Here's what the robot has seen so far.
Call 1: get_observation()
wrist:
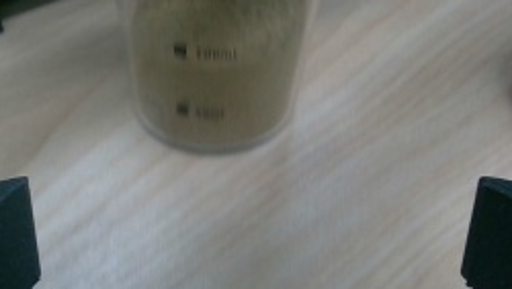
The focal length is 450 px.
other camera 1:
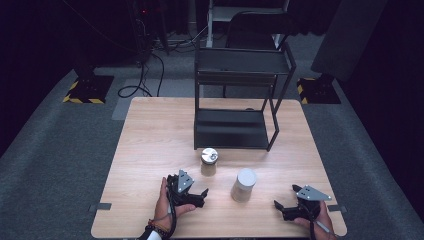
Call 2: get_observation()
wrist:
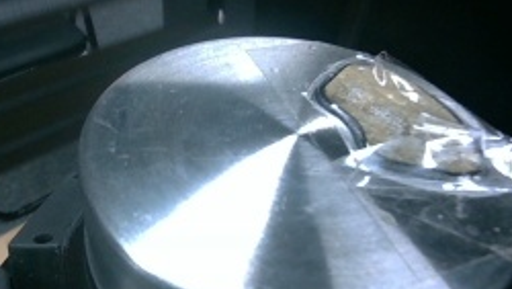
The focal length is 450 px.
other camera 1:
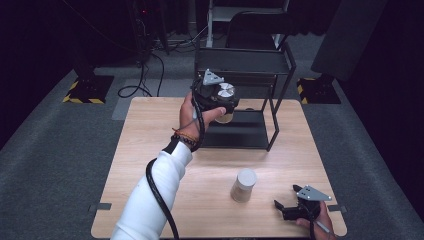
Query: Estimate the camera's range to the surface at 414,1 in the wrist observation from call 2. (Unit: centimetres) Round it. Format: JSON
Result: {"result_cm": 115}
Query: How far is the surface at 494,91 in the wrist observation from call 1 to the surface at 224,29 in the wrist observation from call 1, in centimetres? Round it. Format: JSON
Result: {"result_cm": 10}
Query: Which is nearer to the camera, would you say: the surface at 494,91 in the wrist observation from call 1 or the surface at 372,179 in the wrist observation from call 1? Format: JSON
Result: {"result": "surface at 372,179 in the wrist observation from call 1"}
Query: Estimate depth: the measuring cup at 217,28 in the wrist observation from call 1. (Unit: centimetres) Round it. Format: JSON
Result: {"result_cm": 9}
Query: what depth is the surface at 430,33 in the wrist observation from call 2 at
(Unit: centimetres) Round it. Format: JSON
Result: {"result_cm": 115}
